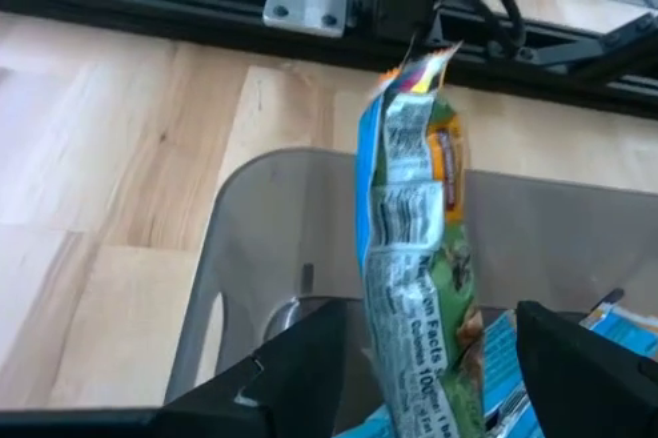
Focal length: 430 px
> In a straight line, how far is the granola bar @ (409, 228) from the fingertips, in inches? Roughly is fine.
1 in
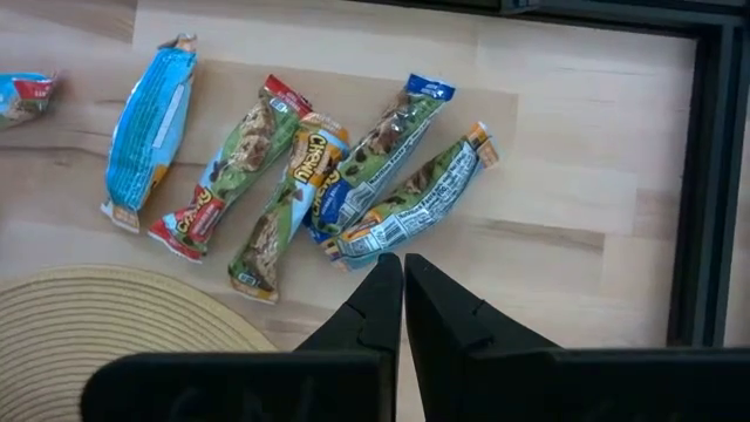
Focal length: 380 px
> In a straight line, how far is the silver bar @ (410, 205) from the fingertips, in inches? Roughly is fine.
6 in
